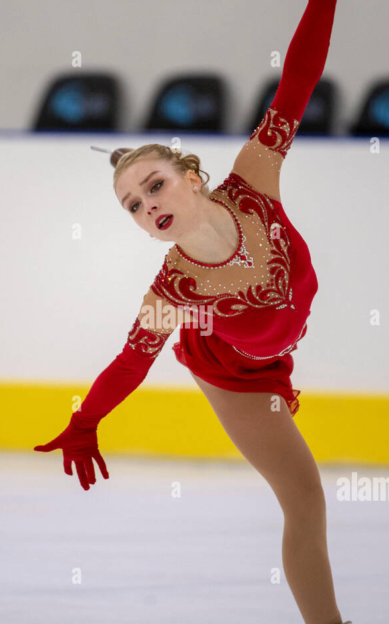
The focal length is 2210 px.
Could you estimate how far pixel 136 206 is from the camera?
14.9 feet

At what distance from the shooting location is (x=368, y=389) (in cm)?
1083

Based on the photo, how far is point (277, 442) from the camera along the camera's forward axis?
15.1ft

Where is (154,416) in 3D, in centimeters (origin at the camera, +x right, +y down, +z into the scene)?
(-20, 53, 1126)

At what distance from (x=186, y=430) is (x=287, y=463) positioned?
6.71m

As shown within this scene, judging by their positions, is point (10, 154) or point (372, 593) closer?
point (372, 593)

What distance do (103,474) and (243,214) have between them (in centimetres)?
66

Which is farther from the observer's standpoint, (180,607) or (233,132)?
(233,132)

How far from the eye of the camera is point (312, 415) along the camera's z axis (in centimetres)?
1090

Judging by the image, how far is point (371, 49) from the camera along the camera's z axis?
39.4 ft

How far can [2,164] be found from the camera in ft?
38.7

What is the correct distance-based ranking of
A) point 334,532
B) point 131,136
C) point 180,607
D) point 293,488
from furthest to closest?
point 131,136 > point 334,532 > point 180,607 > point 293,488

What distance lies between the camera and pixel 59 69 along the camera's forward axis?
41.2 feet

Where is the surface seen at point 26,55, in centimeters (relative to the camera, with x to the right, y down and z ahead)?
(-96, -147, 1265)

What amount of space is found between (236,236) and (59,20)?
8162mm

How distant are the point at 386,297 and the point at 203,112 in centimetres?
205

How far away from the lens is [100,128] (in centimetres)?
1255

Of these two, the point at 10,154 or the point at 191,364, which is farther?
the point at 10,154

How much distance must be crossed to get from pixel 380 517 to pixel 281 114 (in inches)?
182

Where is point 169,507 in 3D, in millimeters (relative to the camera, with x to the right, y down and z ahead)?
(-106, 824, 9299)

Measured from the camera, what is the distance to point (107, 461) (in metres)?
11.5

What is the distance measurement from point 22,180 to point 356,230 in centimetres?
190

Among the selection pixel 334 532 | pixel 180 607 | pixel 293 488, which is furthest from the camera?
pixel 334 532
